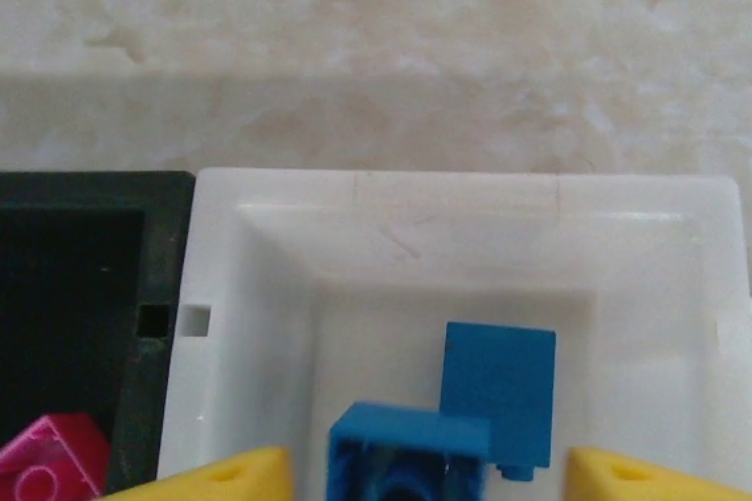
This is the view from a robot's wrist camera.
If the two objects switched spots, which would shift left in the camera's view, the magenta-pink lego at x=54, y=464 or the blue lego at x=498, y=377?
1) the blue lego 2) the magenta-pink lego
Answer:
1) the blue lego
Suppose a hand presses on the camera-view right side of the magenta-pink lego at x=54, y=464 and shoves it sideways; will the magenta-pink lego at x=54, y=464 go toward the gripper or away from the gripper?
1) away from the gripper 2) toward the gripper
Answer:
1) away from the gripper
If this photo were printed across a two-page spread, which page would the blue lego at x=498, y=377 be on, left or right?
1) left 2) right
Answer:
2) right
